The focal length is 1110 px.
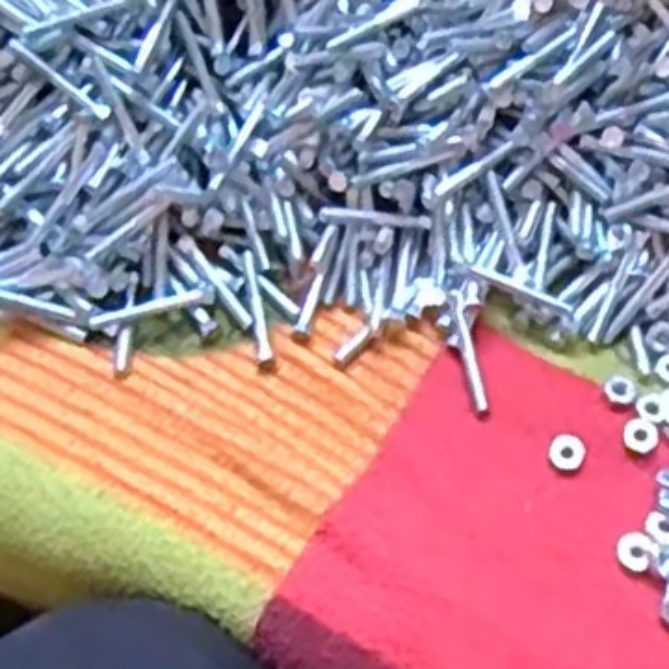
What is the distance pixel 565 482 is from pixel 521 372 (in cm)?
5.5

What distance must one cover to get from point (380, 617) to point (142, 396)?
15.1cm

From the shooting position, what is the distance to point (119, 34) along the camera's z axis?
1.811ft

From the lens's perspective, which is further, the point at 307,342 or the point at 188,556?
the point at 307,342

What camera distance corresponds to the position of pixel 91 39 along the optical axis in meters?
0.55

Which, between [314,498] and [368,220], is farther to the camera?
[368,220]

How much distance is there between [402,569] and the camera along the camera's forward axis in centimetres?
45.9

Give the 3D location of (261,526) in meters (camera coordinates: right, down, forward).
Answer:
(-0.029, 0.076, 0.471)

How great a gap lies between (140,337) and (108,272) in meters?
0.03

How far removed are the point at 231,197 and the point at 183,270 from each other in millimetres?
44

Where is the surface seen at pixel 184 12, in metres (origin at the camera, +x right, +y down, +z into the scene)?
(-0.076, -0.163, 0.552)

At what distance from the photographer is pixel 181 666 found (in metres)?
0.41

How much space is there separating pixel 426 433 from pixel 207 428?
96mm

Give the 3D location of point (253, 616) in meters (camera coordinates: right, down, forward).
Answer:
(-0.030, 0.107, 0.456)

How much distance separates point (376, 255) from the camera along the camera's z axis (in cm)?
53.9

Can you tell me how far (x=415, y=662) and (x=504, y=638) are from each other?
3.5cm

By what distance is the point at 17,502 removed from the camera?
501 mm

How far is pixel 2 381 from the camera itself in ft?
1.74

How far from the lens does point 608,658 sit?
43.6 centimetres

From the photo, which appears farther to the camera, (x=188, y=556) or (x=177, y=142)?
(x=177, y=142)

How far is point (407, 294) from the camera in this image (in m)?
0.53
